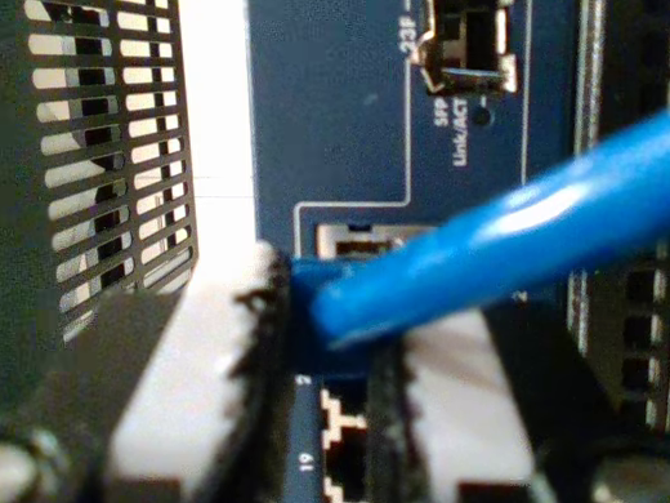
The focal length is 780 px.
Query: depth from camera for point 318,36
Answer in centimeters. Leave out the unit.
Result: 11
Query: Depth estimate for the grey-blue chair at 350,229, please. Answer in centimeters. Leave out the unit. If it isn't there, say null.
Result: null
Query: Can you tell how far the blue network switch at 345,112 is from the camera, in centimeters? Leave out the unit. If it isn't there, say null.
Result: 11
